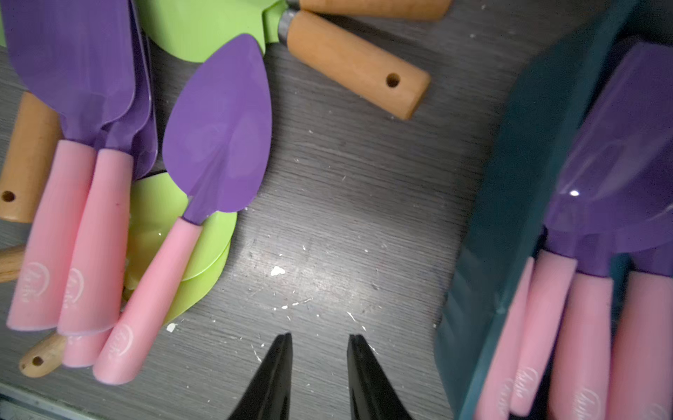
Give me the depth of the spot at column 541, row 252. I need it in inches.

5.7 inches

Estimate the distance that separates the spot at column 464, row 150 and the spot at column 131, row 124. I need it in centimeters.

21.3 centimeters

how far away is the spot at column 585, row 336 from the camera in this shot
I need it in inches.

5.4 inches

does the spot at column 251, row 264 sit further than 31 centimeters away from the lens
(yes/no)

no

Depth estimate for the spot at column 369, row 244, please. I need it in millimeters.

168 millimeters

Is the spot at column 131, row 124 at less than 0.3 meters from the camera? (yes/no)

yes

